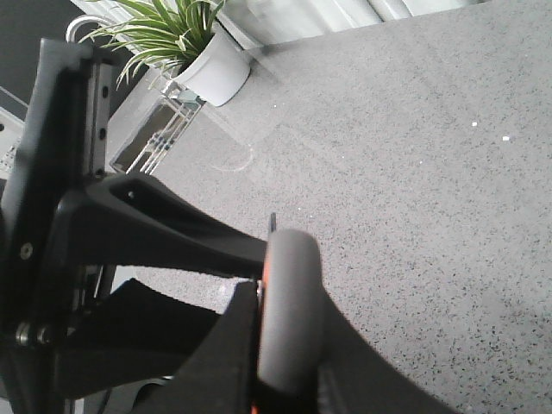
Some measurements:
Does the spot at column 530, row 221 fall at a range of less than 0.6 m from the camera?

Yep.

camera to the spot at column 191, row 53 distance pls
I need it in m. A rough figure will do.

1.02 m.

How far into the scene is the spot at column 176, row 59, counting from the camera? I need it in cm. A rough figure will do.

105 cm.

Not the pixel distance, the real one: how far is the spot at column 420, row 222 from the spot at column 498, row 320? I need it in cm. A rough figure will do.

13 cm.

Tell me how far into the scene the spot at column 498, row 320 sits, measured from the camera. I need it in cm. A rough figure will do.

33 cm.

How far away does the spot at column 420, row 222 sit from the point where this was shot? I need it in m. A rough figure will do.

0.43 m.

